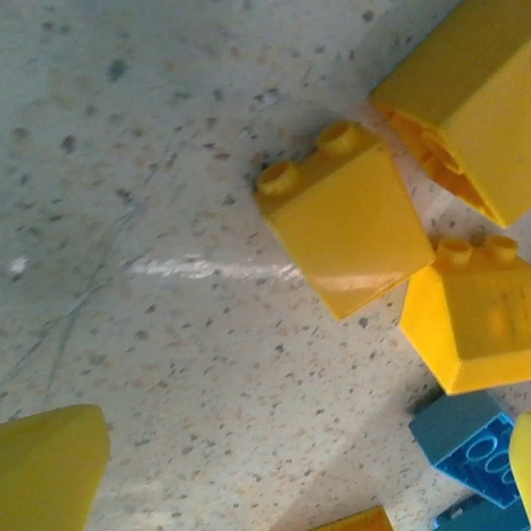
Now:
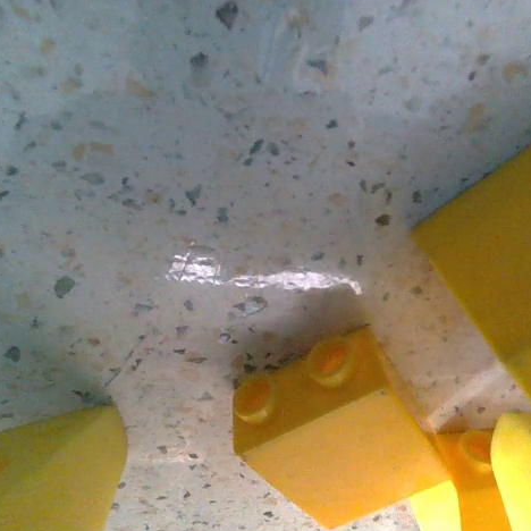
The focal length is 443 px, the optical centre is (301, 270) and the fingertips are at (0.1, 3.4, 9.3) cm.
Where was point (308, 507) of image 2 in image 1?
[321, 290]
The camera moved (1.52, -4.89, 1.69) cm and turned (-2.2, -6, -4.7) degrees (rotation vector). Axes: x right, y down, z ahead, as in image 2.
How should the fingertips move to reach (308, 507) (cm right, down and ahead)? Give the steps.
Match in image 1: (321, 290)
Lens distortion: small
Without the rotation = (321, 290) rotated by (2.2, 6, 4.7) degrees = (367, 277)
Shift in y = 277 - 507 = -230 px
Pixels from centre = 277 - 270 = 7 px
Depth = (focal length * move down - pixels from centre * move ahead) / shift = (443 * (-4.89) - 7 * 1.69) / (-230) = (-2166.27 - 11.83) / (-230) = -2178.1 / (-230) = 9.5 cm
Right of the camera = (x - centre x) * depth / focal length = (308 - 301) * 9.5 / 443 = 0.2 cm
Down from the camera = (y - centre y) * depth / focal length = (507 - 270) * 9.5 / 443 = 5.1 cm
From the fingertips = (right, down, depth) - fingertips = (0.2, 5.1, 9.5) - (0.1, 3.4, 9.3) = (0.1, 1.7, 0.2) cm
Would closing now pinch that exact spot? maybe
